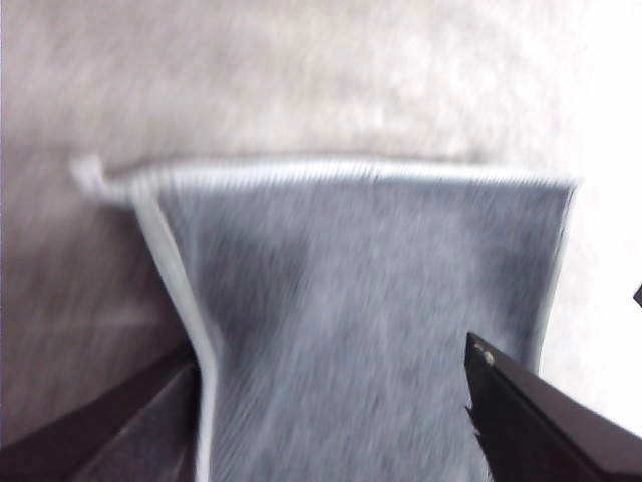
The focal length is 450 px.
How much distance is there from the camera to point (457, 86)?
0.235 metres

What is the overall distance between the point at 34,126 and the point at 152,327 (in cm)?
5.3

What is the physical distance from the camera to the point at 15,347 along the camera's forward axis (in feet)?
0.310

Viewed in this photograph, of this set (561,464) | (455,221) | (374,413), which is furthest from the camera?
(455,221)

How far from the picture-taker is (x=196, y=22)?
0.128 metres

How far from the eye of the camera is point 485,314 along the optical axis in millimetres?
247

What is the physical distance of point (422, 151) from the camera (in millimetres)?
209

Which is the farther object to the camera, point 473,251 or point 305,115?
point 473,251

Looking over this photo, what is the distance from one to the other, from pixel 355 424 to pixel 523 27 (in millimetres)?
273

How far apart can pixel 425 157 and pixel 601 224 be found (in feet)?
0.953

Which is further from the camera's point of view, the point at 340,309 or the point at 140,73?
the point at 340,309

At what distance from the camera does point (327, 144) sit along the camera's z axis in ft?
0.538

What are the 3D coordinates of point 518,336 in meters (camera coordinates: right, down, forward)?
(0.111, 0.058, 0.277)

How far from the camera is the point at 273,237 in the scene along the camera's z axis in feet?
0.473

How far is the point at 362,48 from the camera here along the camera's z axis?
18.0cm

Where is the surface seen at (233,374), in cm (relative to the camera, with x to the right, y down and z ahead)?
(-2.9, 3.9, 13.2)

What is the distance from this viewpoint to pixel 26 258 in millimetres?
97

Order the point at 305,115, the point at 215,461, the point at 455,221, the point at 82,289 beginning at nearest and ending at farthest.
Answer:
the point at 82,289 → the point at 215,461 → the point at 305,115 → the point at 455,221

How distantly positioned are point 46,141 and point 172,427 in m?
0.069

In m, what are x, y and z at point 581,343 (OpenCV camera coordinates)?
(0.196, 0.082, 0.364)

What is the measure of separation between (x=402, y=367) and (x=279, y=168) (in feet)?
0.327

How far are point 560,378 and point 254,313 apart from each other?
0.906 ft

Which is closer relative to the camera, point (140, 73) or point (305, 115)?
point (140, 73)
